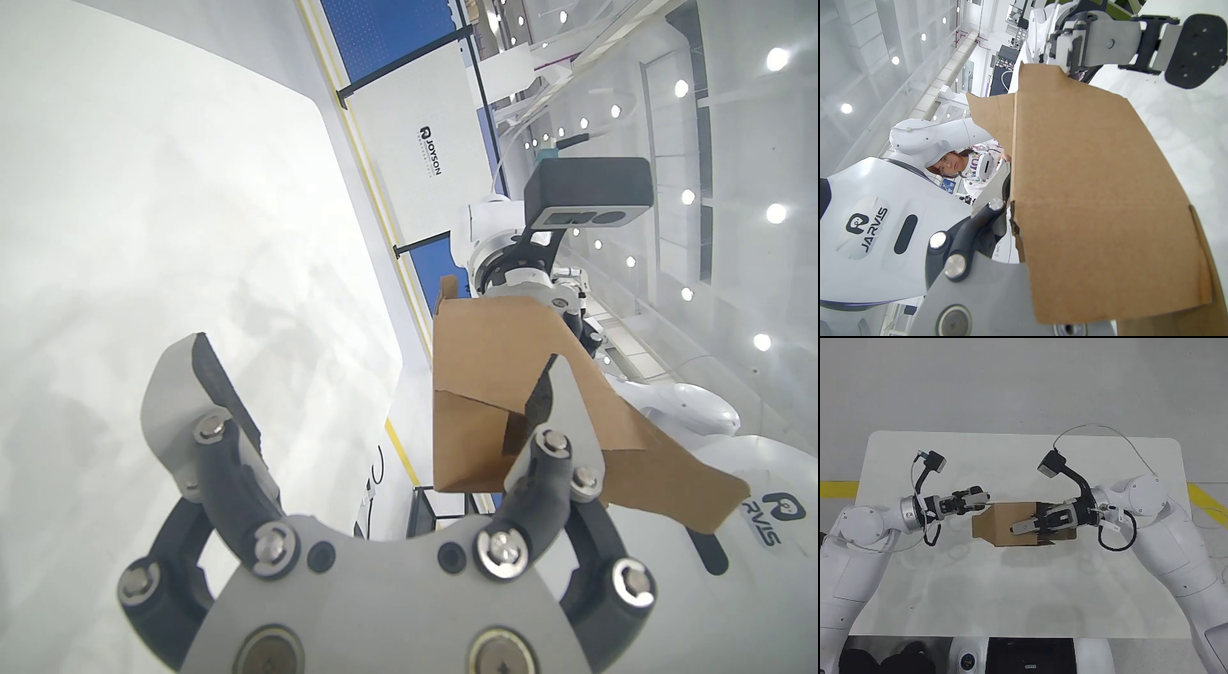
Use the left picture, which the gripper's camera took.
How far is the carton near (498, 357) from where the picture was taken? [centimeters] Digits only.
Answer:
15.7
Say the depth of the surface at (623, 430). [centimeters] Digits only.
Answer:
12.6
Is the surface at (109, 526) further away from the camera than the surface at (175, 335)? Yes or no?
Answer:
no
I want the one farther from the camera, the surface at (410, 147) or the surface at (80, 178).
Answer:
surface at (410, 147)
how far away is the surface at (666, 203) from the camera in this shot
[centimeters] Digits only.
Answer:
410.4
